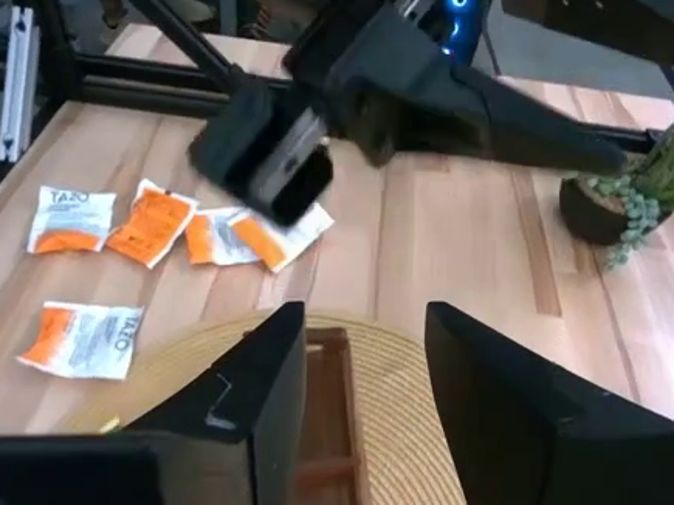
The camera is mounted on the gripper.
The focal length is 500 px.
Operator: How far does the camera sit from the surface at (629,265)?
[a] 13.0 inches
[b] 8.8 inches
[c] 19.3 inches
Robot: c
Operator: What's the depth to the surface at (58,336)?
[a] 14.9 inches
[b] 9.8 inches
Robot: a
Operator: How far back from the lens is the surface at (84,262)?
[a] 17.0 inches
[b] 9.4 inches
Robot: a
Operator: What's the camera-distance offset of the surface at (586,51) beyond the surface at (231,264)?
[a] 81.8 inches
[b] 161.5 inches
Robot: a
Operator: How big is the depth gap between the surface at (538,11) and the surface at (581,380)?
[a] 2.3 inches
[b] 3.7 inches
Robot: b
